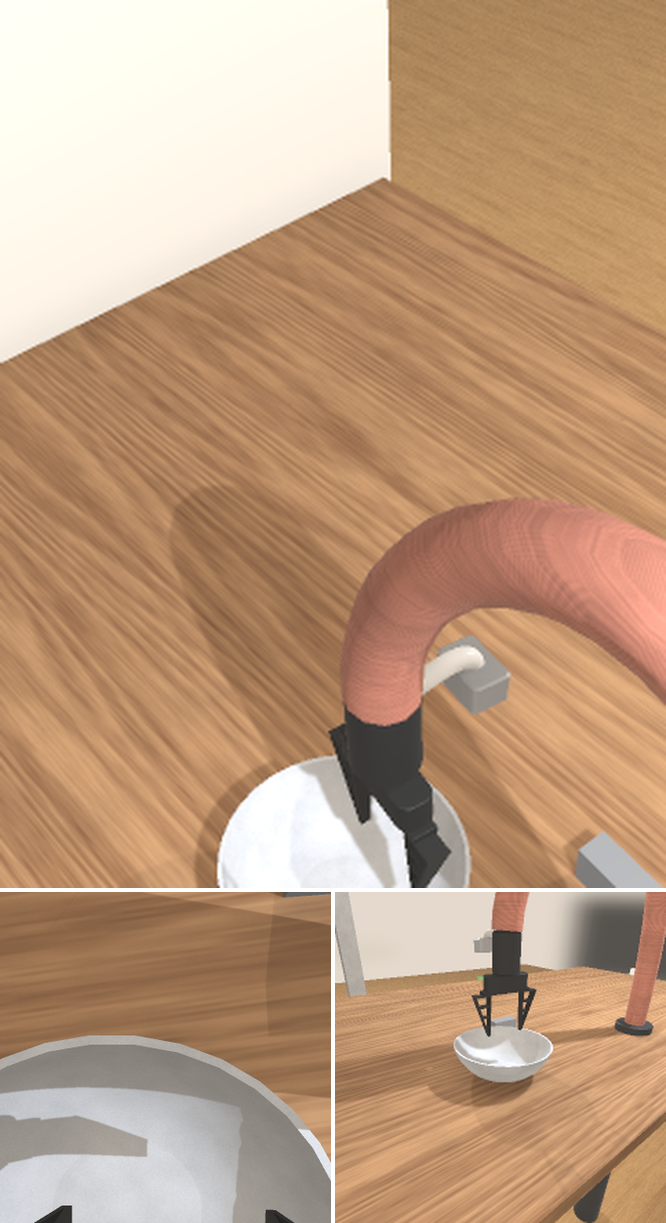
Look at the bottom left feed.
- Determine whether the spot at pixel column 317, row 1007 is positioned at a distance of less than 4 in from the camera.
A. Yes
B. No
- B
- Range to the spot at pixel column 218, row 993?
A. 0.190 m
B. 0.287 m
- A
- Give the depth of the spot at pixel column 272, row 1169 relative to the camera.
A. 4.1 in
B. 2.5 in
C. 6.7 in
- C
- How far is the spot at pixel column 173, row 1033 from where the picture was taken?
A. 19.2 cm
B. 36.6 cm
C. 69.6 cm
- A
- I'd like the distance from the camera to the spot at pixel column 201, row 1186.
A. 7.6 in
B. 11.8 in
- A
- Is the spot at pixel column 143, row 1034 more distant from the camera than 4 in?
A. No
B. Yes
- B
